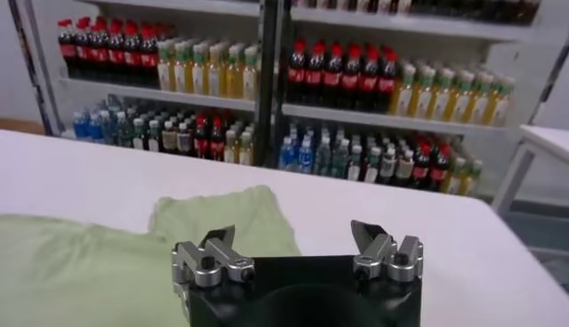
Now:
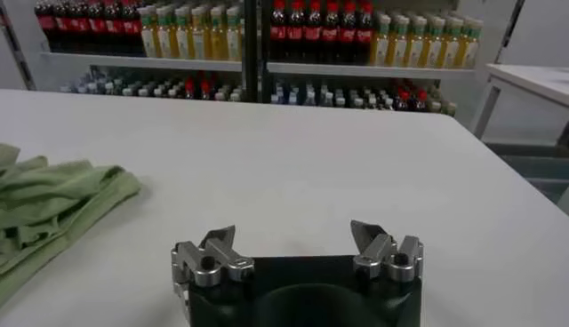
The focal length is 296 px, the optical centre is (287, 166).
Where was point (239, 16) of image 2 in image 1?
[257, 56]
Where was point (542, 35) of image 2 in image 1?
out of view
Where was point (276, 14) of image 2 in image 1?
[295, 57]
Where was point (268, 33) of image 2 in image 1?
[286, 74]
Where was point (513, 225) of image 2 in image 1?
out of view
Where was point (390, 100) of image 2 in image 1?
[410, 153]
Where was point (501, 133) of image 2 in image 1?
[529, 190]
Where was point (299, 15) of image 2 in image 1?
[319, 59]
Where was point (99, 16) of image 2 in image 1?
[118, 47]
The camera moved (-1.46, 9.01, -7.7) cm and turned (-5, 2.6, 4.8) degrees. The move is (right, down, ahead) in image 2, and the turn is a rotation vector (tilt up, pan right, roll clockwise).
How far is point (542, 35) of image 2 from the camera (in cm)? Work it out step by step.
Match in image 1: out of view, so can't triangulate
Depth by eye ≈ 169.5 cm
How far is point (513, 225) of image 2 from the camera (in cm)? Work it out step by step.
Match in image 1: out of view, so can't triangulate
Depth by eye ≈ 31.4 cm
